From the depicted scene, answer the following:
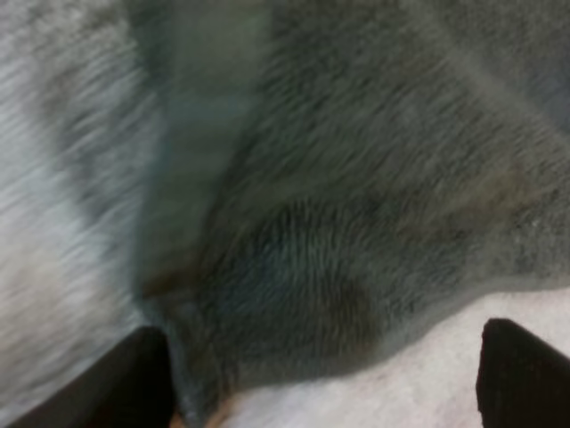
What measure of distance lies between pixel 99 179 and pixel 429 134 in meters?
0.105

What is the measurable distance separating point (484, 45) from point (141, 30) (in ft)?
0.426

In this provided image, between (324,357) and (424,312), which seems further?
(424,312)

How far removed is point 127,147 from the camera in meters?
0.104

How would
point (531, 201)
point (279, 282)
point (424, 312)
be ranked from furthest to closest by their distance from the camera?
point (531, 201) → point (424, 312) → point (279, 282)

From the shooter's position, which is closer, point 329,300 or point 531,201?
point 329,300

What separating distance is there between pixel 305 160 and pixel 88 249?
0.053 m

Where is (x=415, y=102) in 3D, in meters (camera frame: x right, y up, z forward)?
(0.036, 0.036, 0.163)

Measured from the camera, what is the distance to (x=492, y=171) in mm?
194

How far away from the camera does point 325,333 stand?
0.148 m

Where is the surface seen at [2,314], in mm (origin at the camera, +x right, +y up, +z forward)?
(-49, -15, 91)

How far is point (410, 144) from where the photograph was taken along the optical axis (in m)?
0.163

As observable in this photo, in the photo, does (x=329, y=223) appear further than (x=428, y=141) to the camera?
No

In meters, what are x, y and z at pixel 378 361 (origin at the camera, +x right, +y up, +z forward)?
(0.025, -0.042, 0.165)

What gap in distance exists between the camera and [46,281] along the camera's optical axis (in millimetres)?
96

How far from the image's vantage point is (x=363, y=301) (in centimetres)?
15.8

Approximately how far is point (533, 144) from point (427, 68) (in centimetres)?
7.3

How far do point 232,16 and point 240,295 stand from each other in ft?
0.204

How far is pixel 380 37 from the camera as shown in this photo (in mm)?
144

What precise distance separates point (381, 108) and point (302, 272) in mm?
51

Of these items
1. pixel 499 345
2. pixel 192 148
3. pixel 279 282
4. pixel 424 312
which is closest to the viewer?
pixel 499 345

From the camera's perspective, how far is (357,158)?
0.147m

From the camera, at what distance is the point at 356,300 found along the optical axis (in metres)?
0.156
